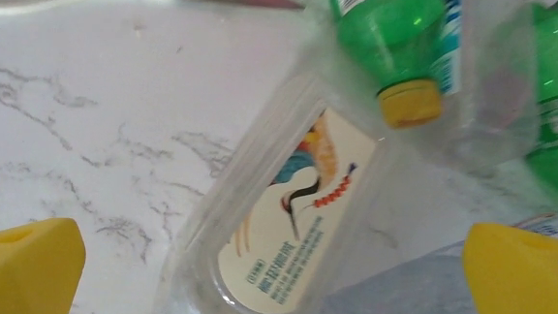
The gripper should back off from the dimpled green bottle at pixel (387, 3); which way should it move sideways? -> Left.
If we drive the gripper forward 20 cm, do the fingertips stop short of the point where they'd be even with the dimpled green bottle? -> No.
